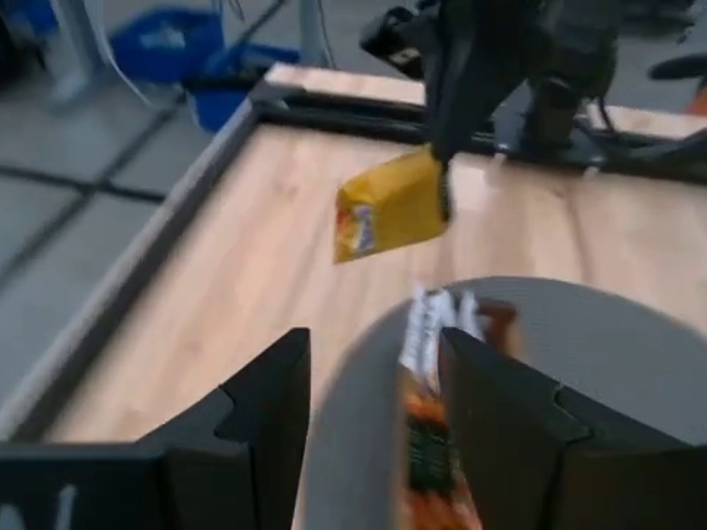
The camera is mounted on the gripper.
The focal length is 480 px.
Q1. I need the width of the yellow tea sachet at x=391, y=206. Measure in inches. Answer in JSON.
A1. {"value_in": 2.3}

